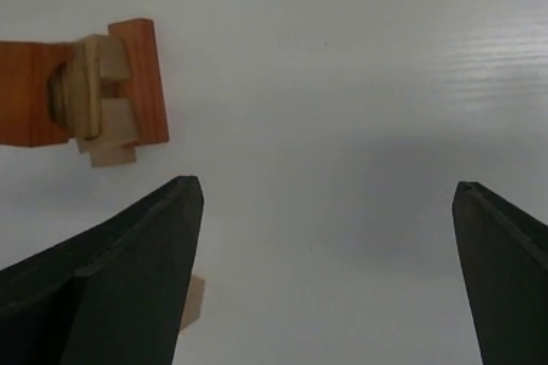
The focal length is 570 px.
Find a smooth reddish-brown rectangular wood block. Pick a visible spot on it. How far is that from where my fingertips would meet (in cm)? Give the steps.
Where the fingertips would meet: at (323, 193), depth ≈ 14.9 cm
Smooth reddish-brown rectangular wood block: at (143, 89), depth ≈ 39.4 cm
Ahead = object depth - fingertip depth = 39.4 - 14.9 = 24.5 cm
Right of the fingertips ≈ -13.0 cm
Down from the fingertips ≈ -3.7 cm
Total distance = √(ahead² + right² + down²) = √(24.5² + (-13.0)² + (-3.7)²) = 28.0 cm
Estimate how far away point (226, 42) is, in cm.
38.7
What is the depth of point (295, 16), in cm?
37.1
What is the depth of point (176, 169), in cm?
40.4
